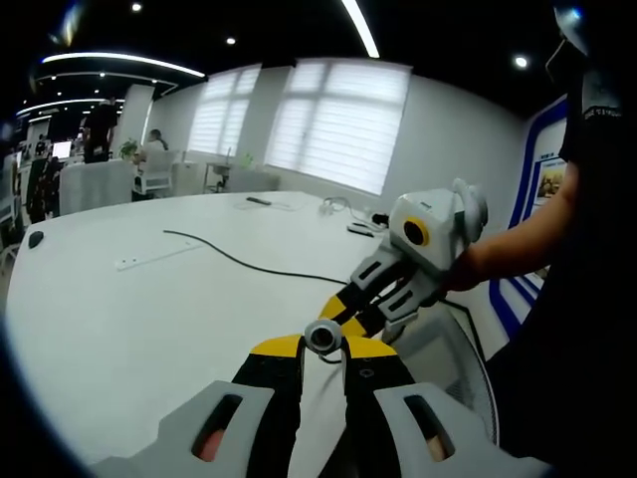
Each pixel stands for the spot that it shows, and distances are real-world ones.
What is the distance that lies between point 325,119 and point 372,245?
2.164 m

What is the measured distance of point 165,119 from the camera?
4.210 m

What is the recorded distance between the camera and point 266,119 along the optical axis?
284.3 cm

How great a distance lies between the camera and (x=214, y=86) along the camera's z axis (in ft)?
10.596

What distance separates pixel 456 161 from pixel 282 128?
2388mm

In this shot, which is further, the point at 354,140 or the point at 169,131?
the point at 169,131

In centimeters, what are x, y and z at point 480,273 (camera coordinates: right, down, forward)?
(19.0, 3.9, 19.9)

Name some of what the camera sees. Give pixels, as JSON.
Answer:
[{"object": "white cable gland", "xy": [324, 335]}]

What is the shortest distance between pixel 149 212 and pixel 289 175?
90.17 inches

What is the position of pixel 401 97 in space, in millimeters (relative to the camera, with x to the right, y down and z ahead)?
(974, -1758, 2003)

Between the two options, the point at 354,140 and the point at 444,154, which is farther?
the point at 354,140

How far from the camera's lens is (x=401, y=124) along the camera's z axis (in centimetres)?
206.4

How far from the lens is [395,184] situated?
2.242 meters

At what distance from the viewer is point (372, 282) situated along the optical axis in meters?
0.205

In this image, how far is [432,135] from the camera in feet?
6.346

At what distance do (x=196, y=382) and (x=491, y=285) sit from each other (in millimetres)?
2433

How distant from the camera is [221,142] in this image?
10.914 ft
